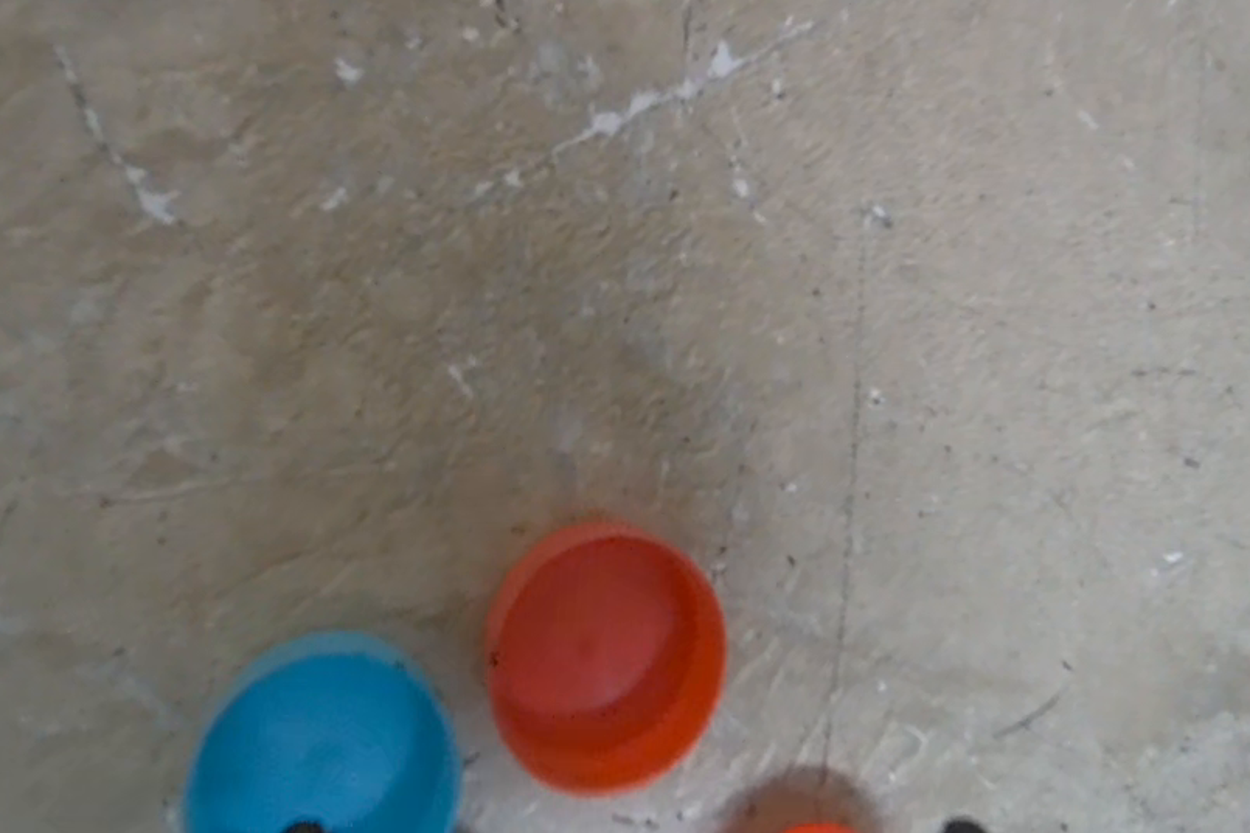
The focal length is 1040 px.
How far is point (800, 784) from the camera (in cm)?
12.7
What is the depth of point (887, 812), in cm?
13.1
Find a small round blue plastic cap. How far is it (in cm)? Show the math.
Position in the image: (329, 742)
Edges: (201, 743), (457, 806)
Apparent span = sqrt((457 - 201)^2 + (806 - 743)^2) = 264 px
Physical span ≈ 2.6 cm
Depth = focal length * physical span / apparent span = 1040 * 2.6 / 264 = 10.2 cm
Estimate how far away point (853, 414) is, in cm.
12.8
